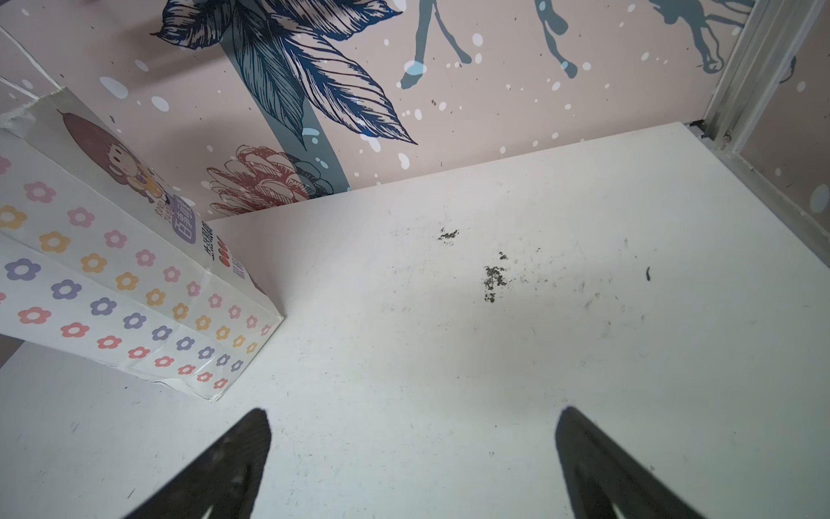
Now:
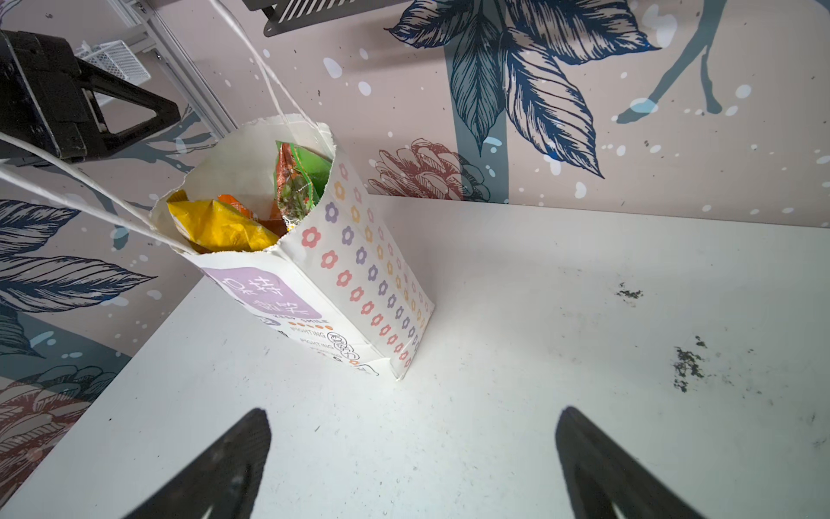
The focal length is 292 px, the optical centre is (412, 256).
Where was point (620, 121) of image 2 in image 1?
[404, 86]
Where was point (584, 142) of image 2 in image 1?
[386, 113]
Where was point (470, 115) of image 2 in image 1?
[277, 109]
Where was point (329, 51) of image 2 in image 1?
[103, 69]
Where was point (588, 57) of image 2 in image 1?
[350, 31]
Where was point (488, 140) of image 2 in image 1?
[305, 132]
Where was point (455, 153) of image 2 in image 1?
[282, 153]
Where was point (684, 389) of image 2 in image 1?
[492, 300]
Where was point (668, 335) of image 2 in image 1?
[479, 259]
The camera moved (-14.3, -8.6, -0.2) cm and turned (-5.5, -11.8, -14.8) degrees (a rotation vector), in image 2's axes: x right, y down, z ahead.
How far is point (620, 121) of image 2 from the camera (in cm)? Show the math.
Same point in image 1: (404, 86)
Lens distortion: small, but non-square pixels can throw off triangulation
Estimated depth ≈ 39.0 cm
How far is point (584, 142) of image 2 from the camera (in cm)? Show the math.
Same point in image 1: (386, 113)
Lens distortion: small, but non-square pixels can throw off triangulation
Estimated depth ≈ 42.6 cm
